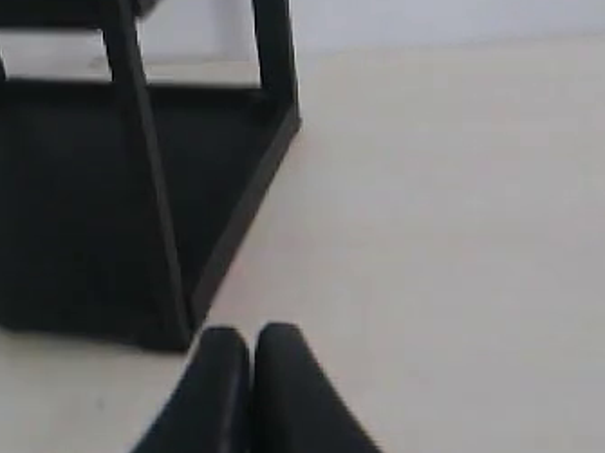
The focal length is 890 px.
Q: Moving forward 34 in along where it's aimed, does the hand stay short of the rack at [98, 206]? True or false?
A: false
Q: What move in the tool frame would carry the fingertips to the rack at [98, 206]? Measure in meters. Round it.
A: left: 0.09 m, then down: 0.14 m, then forward: 0.37 m
